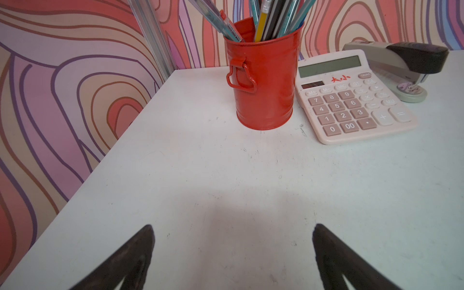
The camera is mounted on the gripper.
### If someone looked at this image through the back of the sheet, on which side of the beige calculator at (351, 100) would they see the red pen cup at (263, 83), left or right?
Right

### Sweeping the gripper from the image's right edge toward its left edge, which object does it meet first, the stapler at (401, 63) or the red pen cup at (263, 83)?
The stapler

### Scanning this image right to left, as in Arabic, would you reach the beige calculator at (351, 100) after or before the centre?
Before

